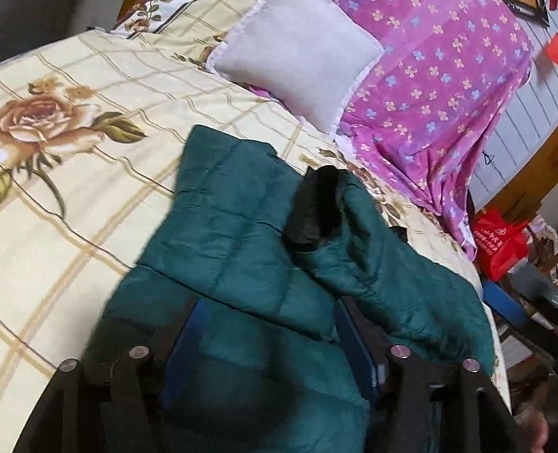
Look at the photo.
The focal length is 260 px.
Q1. If you measured straight from the purple flowered blanket at (438,58) to the white pillow at (300,66) with a ruler, what would you get in cm? A rough figure will do. Leave out the unit.
A1. 54

Q2. Pick the nearer of the white pillow at (300,66) and the dark green quilted jacket at (237,255).
A2. dark green quilted jacket

Q3. Give me the direct distance from the dark green quilted jacket at (237,255) to the surface at (289,31). I need it in cm. A rough figure will do. Leave out the unit.
A3. 62

Q4. I'm trying to figure out if the surface at (215,354) or the surface at (292,366) is closer to the camera. Which?
A4. surface at (215,354)

Q5. Quick one: depth of the purple flowered blanket at (438,58) in cm? A rough figure will do. Leave out the unit.
A5. 63

